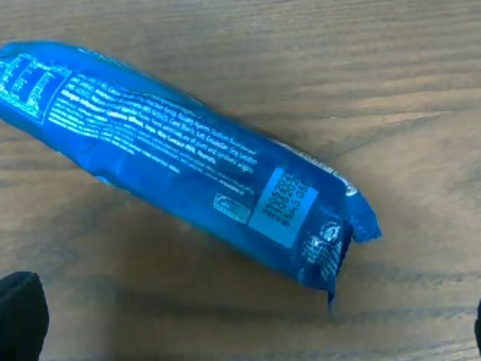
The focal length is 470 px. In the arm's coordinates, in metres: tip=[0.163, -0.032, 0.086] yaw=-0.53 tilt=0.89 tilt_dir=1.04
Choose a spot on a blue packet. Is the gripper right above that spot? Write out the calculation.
Blue packet: pixel (153, 168)
Spot straight below the gripper: (254, 325)
Offset right in the picture: about -0.038 m
Offset up in the picture: about 0.052 m
Picture right, in the arm's axes = (cos(yaw), sin(yaw)) = (cos(-0.53), sin(-0.53)) = (0.863, -0.506)
Picture up, in the arm's axes = (-sin(yaw), cos(yaw)) = (0.506, 0.863)
Move = offset right * picture right + offset up * picture up = -0.038 * (0.863, -0.506) + 0.052 * (0.506, 0.863) = (-0.006, 0.064) m
Target = tip + move = (0.163, -0.032) + (-0.006, 0.064) = (0.157, 0.032) m
Length of the move = sqrt((-0.006)^2 + 0.064^2) = 0.064 m
Lined up (within 0.02 m)? 0.064 >= 0.02, so no
